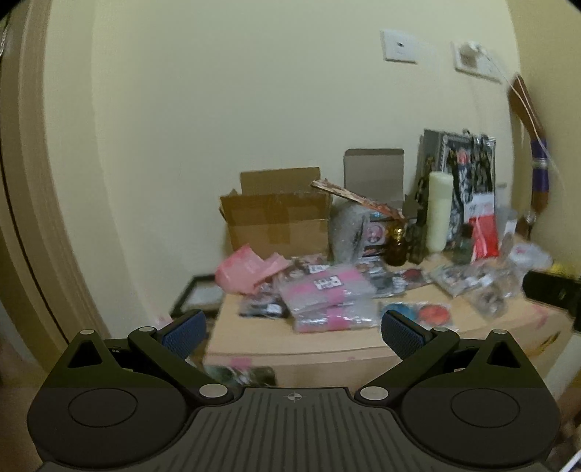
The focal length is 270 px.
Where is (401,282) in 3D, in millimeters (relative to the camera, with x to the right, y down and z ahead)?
(200, 83, 457)

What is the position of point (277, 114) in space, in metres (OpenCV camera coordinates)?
(-0.031, -0.284, 0.591)

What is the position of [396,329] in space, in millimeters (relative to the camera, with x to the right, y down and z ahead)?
(48, 42, 111)

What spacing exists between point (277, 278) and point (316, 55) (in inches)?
19.88

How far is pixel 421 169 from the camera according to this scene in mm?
590

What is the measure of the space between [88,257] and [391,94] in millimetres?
862

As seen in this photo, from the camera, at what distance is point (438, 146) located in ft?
1.626

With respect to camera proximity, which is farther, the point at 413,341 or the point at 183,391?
the point at 413,341

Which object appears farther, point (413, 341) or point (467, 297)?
point (467, 297)

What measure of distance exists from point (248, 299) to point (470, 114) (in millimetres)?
702

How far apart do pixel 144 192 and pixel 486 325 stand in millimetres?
830

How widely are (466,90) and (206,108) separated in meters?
0.664

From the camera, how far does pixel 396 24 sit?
0.483 m

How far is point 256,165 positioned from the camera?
2.092ft

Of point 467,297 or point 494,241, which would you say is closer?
point 467,297

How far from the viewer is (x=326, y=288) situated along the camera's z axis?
0.382m

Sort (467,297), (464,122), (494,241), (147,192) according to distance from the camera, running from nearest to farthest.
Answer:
(467,297) < (494,241) < (464,122) < (147,192)

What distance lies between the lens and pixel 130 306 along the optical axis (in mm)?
735

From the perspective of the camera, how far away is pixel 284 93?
22.50 inches

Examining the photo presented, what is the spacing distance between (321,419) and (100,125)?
2.804 feet

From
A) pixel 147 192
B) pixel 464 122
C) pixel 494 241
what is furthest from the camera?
pixel 147 192

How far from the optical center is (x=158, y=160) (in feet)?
2.087

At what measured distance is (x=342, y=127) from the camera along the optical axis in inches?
23.43
